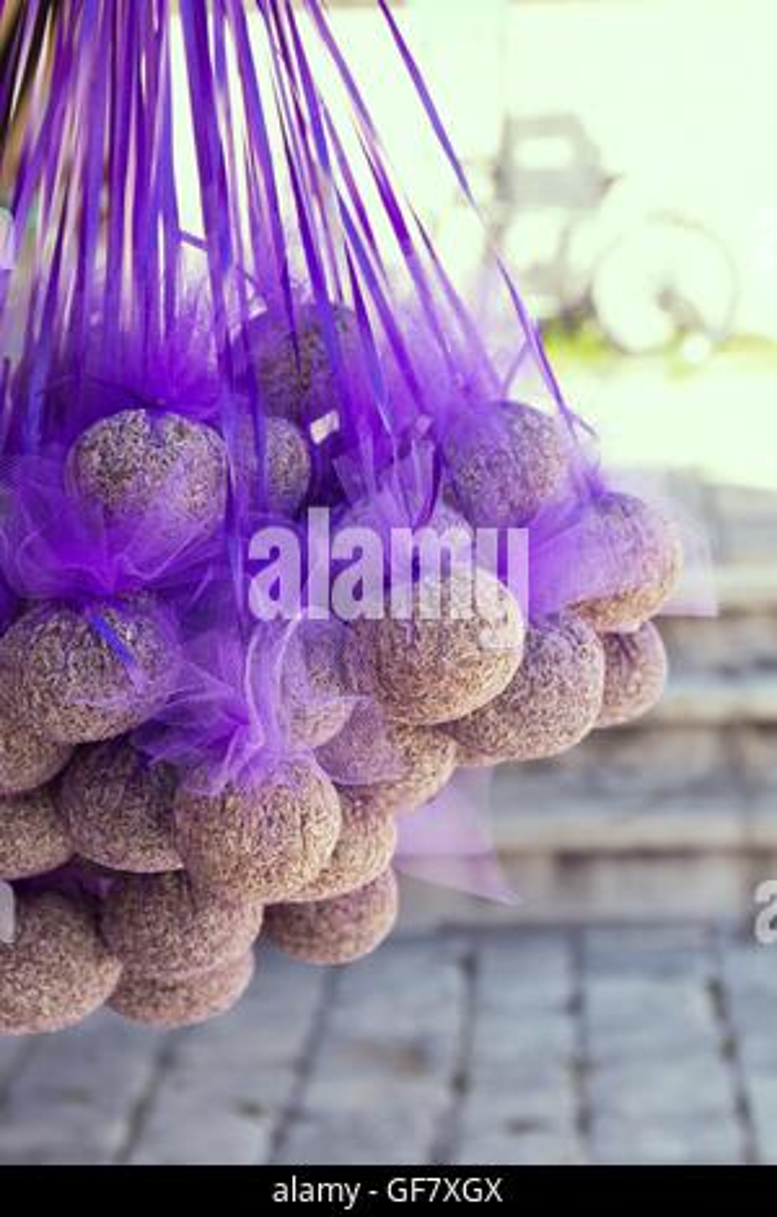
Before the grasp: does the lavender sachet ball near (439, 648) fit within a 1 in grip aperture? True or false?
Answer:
false
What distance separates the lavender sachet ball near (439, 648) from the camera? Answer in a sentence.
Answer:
The lavender sachet ball near (439, 648) sits 1.028 m from the camera.
